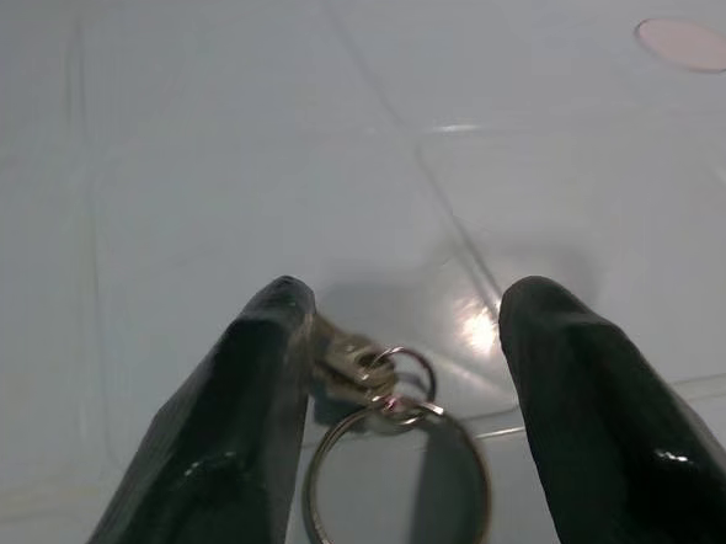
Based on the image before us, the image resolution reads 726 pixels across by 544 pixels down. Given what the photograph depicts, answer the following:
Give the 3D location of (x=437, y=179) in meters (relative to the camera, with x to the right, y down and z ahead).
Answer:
(0.027, -0.033, 0.179)

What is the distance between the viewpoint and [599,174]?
190 millimetres

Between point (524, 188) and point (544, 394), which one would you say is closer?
point (544, 394)

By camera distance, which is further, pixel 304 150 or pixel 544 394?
pixel 304 150

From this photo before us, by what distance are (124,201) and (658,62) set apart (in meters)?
0.253

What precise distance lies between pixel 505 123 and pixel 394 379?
129 mm

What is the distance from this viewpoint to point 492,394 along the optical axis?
12.4 centimetres

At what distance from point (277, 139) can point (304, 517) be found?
0.422 feet

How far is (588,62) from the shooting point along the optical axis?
0.240 metres

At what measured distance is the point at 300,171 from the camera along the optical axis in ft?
0.571

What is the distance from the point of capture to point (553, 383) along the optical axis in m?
0.076

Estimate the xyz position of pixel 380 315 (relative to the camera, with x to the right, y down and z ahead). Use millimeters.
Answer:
(5, 12, 139)

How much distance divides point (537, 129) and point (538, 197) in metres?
0.041

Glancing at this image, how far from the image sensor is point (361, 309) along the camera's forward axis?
13.9 cm

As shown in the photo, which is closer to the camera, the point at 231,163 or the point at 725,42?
the point at 231,163

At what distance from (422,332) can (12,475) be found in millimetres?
99

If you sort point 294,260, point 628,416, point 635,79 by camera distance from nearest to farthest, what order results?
point 628,416 → point 294,260 → point 635,79

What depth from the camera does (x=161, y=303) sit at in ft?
0.452

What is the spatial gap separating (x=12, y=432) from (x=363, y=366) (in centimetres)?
8.0

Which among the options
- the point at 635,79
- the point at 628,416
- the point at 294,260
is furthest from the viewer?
the point at 635,79

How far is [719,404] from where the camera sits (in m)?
0.135

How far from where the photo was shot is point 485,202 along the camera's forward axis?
174 millimetres

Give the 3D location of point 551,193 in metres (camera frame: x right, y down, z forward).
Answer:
(0.068, -0.028, 0.180)
